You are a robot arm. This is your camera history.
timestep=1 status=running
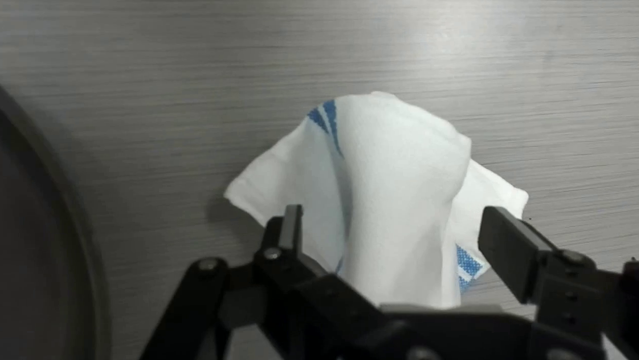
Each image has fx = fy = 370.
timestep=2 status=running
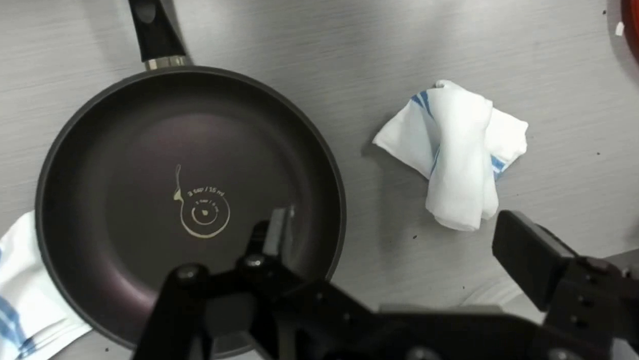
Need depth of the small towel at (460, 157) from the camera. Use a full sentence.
The depth of the small towel at (460, 157) is 39.9 centimeters.
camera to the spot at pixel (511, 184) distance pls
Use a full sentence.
Along the camera's viewing axis, the spot at pixel (511, 184) is 48.6 centimeters out.
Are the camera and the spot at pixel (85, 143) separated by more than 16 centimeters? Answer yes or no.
Yes
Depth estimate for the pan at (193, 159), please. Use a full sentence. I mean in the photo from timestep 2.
The pan at (193, 159) has a depth from the camera of 43.5 centimeters.
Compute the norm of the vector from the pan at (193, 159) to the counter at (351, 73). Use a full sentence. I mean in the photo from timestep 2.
The pan at (193, 159) and the counter at (351, 73) sit about 21.3 centimeters from each other.
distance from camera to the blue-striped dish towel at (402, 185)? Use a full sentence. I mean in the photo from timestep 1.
The camera is separated from the blue-striped dish towel at (402, 185) by 19.7 centimeters.
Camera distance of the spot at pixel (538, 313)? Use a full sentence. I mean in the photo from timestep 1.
The spot at pixel (538, 313) sits 8.8 centimeters from the camera.
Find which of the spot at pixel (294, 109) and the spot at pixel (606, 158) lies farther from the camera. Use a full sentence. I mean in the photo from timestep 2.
From the camera's viewpoint, the farther of the spot at pixel (294, 109) and the spot at pixel (606, 158) is the spot at pixel (606, 158).
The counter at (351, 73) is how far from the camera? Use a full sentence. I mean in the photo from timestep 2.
From where the picture was taken, the counter at (351, 73) is about 44.8 centimeters away.
